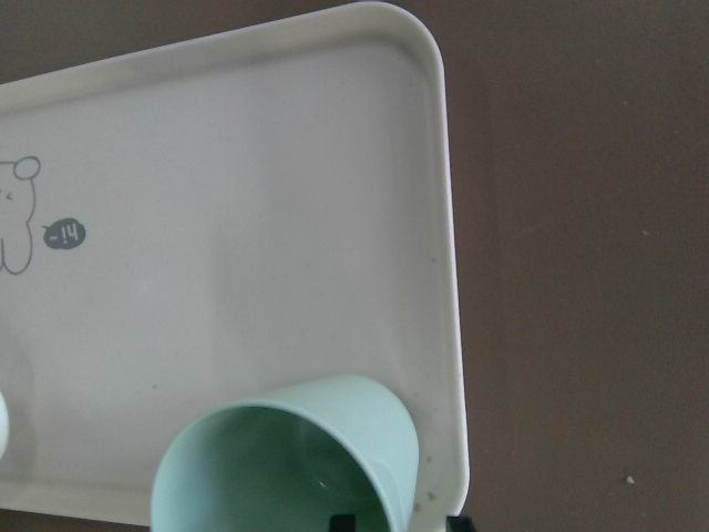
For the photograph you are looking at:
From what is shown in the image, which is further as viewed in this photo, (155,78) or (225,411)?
(155,78)

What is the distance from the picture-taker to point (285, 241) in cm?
23.2

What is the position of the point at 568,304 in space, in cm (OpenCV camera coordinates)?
(8.2, 1.5, 19.8)

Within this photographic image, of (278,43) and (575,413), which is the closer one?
(575,413)

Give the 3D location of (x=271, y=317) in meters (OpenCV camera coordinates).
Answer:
(-0.038, 0.024, 0.234)

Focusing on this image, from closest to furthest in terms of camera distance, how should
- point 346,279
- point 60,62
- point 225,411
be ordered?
point 225,411, point 346,279, point 60,62

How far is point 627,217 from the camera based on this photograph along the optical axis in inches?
7.55

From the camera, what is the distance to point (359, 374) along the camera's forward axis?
0.728 ft

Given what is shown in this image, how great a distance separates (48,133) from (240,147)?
0.386ft

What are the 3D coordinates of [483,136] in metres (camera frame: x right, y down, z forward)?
(0.052, -0.052, 0.207)

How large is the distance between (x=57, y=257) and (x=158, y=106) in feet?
0.322

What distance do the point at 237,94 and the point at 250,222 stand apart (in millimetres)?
60

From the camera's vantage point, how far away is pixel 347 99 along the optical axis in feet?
0.733

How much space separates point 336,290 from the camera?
0.225 meters

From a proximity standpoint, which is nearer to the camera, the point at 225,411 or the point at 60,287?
the point at 225,411

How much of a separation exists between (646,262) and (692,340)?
0.106 feet

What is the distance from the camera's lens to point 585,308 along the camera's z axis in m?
0.196

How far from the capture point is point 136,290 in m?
0.257

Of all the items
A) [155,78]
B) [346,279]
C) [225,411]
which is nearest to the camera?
[225,411]

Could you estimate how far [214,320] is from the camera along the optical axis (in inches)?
9.59

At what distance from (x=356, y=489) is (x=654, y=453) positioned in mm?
116

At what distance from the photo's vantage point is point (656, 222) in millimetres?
189

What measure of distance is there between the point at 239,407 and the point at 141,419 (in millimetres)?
90
